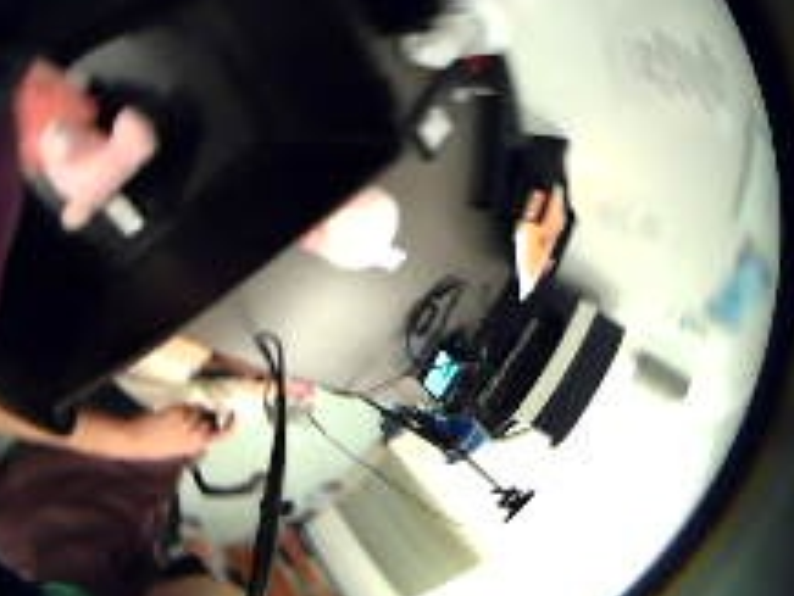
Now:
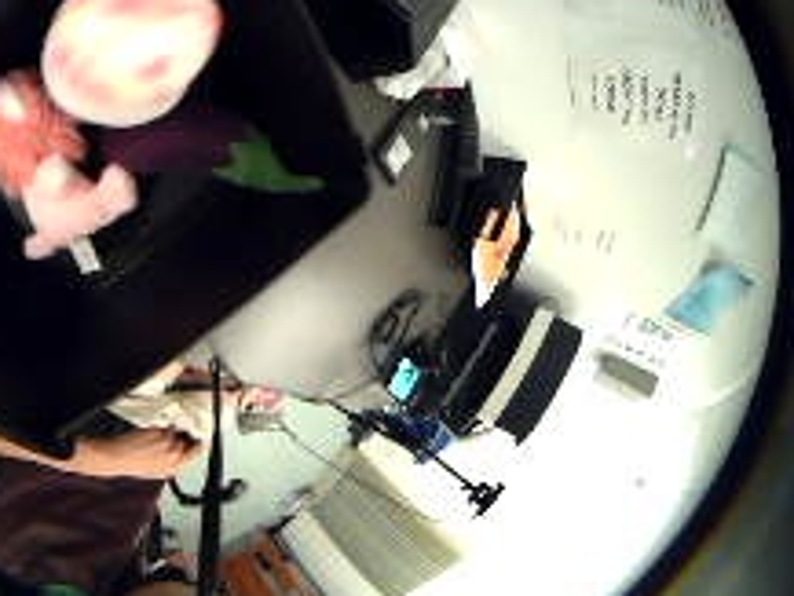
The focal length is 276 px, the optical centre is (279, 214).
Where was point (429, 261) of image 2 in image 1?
[471, 248]
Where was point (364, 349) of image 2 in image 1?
[399, 340]
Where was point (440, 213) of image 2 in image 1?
[483, 194]
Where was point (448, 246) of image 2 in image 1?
[490, 232]
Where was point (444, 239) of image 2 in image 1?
[487, 223]
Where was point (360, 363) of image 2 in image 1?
[395, 356]
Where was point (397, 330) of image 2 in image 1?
[435, 322]
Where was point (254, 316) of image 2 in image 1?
[283, 298]
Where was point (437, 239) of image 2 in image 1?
[479, 223]
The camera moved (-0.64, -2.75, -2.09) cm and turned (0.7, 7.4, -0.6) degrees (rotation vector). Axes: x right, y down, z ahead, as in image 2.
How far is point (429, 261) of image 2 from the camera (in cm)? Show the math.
Match in image 1: (471, 248)
Lens distortion: too large to triangulate
Estimated depth: about 53.5 cm
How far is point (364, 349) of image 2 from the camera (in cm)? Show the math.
Match in image 1: (399, 340)
Lens distortion: too large to triangulate
Estimated depth: about 48.3 cm
